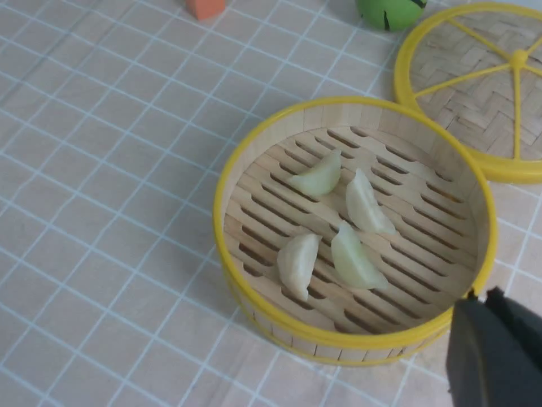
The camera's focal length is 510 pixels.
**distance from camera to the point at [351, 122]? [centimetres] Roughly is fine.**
47

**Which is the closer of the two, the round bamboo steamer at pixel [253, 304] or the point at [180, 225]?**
round bamboo steamer at pixel [253, 304]

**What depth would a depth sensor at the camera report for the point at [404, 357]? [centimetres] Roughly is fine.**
40

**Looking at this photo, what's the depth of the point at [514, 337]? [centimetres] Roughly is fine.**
9

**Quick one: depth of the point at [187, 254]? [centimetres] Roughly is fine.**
46

